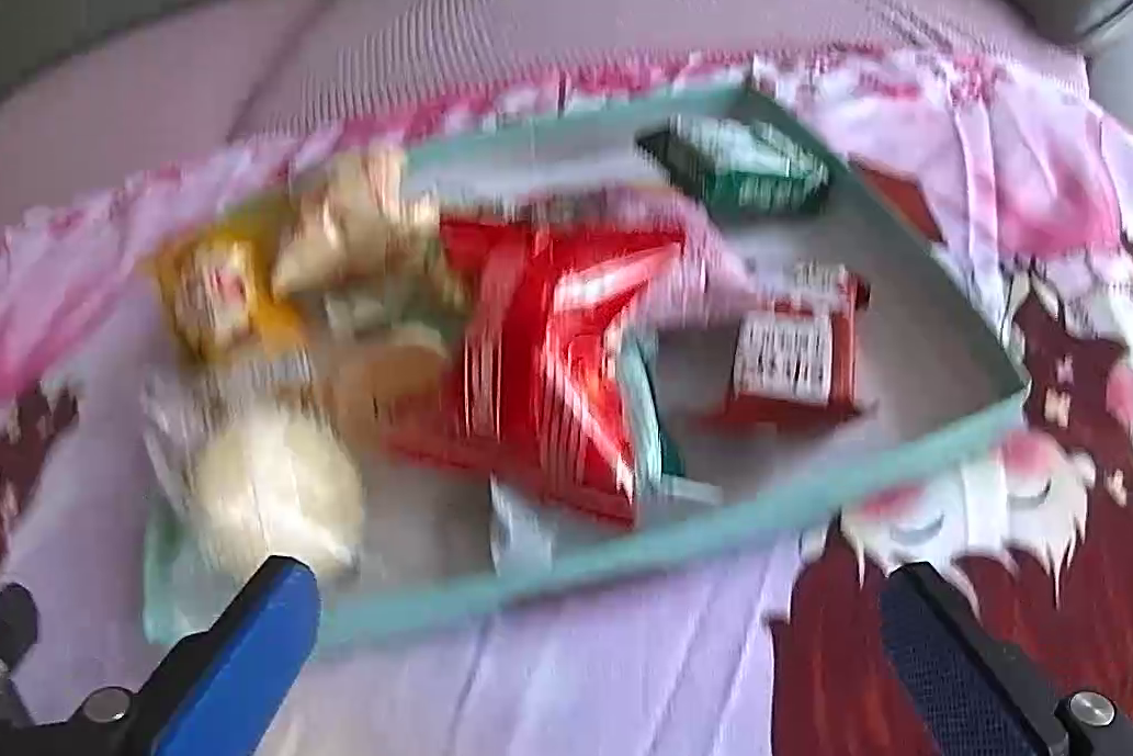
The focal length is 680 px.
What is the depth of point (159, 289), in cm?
22.8
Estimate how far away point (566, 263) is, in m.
0.173
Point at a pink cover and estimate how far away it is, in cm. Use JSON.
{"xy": [486, 3], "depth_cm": 51.4}
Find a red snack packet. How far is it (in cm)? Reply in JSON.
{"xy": [529, 410], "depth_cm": 16.9}
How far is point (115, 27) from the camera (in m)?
0.759
